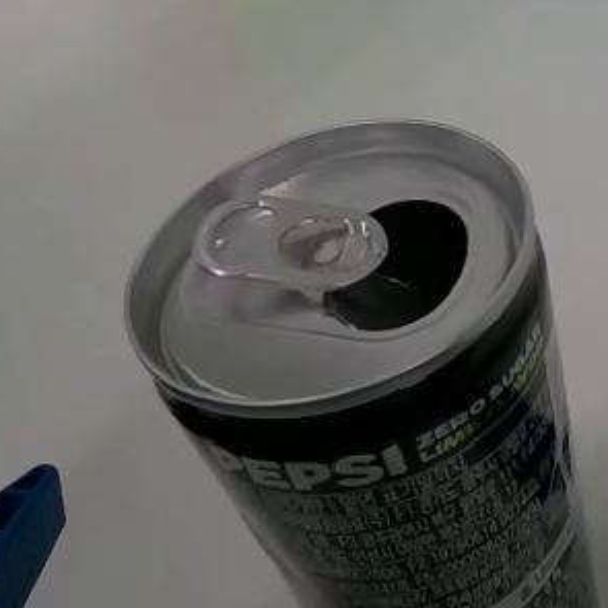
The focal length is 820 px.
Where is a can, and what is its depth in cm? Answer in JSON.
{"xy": [378, 361], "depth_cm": 8.7}
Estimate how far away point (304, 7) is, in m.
0.43
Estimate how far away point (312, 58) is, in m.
0.38
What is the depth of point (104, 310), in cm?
27.3
